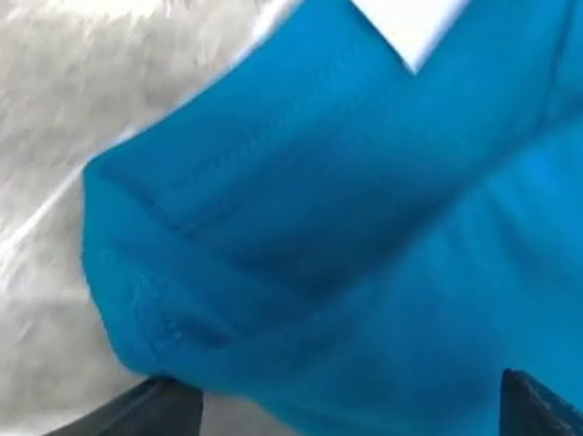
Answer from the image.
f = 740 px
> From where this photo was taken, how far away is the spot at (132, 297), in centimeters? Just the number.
15.0
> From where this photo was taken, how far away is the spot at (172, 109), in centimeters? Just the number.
15.0
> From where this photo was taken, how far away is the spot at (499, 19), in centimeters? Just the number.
15.4
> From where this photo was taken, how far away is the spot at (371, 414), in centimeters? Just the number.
16.3
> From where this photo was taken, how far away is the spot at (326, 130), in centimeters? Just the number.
15.2
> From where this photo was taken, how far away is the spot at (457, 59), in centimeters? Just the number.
15.4
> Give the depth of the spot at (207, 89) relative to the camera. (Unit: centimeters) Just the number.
14.9
